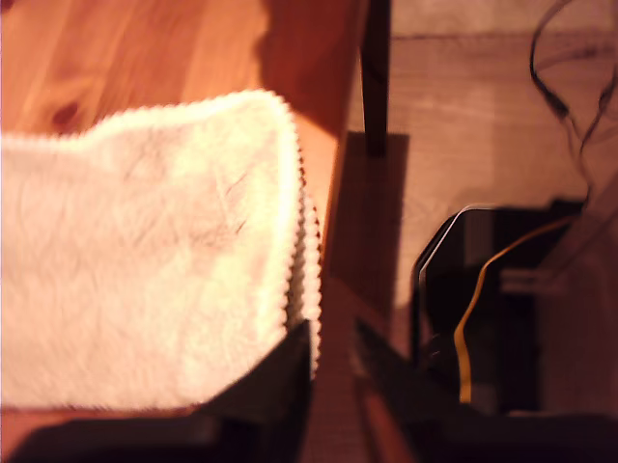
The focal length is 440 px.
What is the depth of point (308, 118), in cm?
21.4
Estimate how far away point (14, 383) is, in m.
0.202
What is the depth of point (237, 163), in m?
0.208
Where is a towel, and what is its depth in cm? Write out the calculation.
Location: (146, 261)
Opposite edges: (152, 108), (152, 408)
Size in pixels = 408 - 108 = 300 px
True size ~ 14.5 cm
Distance from the camera = focal length * true size / size in pixels = 440 * 14.5 / 300 = 21.3 cm
